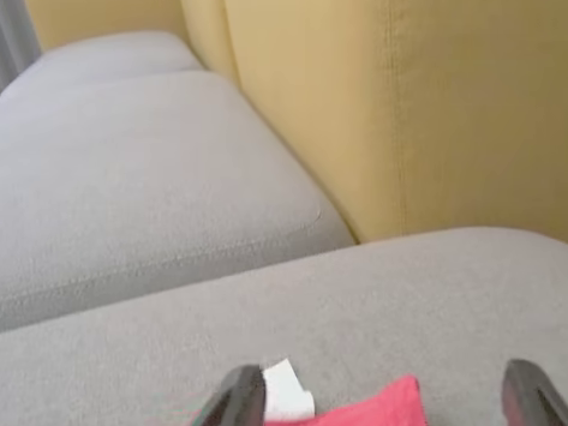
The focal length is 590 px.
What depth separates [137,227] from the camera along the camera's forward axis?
0.64 meters

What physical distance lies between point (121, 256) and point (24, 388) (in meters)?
0.27

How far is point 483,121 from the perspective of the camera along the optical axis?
0.57 m

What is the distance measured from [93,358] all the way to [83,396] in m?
0.04

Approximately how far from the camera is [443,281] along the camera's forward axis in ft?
1.32

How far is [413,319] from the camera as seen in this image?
35.4 centimetres

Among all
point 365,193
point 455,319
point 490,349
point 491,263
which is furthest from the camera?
point 365,193

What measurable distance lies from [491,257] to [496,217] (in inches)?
7.34

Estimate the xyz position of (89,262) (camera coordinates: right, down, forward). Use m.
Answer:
(-0.186, 0.050, 0.608)

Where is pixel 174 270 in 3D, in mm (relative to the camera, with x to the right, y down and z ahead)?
(-106, 58, 602)

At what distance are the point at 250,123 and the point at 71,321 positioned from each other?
2.045 ft

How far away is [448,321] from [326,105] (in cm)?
41.9

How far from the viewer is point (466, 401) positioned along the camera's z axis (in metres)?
0.28

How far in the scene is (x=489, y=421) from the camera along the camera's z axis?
0.26 meters

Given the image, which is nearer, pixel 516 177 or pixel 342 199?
pixel 516 177

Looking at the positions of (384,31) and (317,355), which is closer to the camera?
(317,355)

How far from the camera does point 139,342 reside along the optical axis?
1.250ft

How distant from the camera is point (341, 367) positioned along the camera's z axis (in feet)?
1.04

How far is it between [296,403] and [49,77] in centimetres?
177.9

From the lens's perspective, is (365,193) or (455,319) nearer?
(455,319)

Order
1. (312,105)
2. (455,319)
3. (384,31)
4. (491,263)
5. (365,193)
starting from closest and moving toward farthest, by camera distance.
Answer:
(455,319) < (491,263) < (384,31) < (365,193) < (312,105)

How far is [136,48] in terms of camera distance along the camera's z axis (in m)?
2.14

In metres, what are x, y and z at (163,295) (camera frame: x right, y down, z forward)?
(-0.090, 0.064, 0.463)
